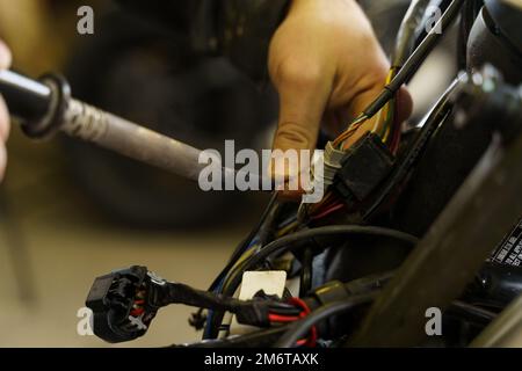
End to end, the black electrical connector at pixel [151, 293] spans about 109 mm.
In camera coordinates, the black electrical connector at pixel [151, 293] has a depth of 488 mm.
From the image, the width of the connector terminal at pixel [363, 168] is estimated at 26 mm.
The width across the black electrical connector at pixel [151, 293] works out to 31 mm.
In this image, the depth of the connector terminal at pixel [363, 168] is roughly 533 mm.
